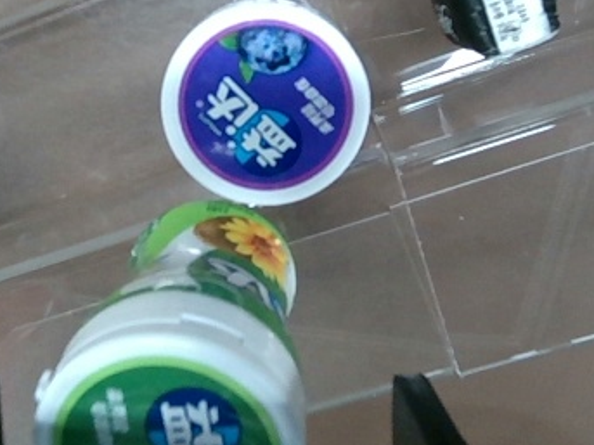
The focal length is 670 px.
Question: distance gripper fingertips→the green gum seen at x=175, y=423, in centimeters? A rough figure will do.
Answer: 3 cm

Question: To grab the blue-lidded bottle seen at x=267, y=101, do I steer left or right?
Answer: Right

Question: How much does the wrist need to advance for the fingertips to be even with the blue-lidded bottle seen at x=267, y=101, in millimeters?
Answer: 26 mm

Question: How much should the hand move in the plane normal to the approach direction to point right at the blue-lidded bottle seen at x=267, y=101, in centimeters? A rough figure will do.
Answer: 2 cm to the right and 6 cm up

